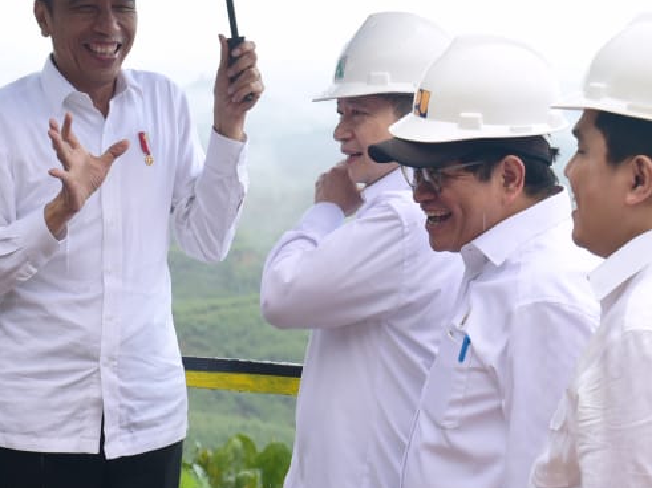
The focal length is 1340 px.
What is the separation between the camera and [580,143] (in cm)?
227

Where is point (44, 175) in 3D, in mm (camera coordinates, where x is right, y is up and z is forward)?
(-785, 191, 3719)

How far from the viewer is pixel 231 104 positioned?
3.80 meters

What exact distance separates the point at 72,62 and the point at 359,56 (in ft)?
2.99

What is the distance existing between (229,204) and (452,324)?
4.17 ft

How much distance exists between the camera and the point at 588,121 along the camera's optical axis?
2.26 metres

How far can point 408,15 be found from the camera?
136 inches

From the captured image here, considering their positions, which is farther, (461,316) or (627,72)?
(461,316)

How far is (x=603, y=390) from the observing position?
6.74 ft

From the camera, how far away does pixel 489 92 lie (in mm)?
2771

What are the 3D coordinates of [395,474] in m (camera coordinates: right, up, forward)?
(0.16, -0.54, 3.23)

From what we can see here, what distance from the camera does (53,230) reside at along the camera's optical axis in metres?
3.52

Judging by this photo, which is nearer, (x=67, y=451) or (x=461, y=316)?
(x=461, y=316)

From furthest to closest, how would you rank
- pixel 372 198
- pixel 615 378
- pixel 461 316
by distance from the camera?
1. pixel 372 198
2. pixel 461 316
3. pixel 615 378

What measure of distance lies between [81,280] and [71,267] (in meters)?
0.05

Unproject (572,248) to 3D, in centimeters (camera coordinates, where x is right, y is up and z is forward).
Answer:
(51, -1, 276)

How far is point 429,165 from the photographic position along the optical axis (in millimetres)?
2820

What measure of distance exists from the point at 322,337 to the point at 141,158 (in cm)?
83

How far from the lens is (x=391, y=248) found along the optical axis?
320 cm

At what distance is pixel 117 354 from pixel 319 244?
29.4 inches

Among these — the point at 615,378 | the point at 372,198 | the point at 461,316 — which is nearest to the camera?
the point at 615,378

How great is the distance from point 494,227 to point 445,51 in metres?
0.40
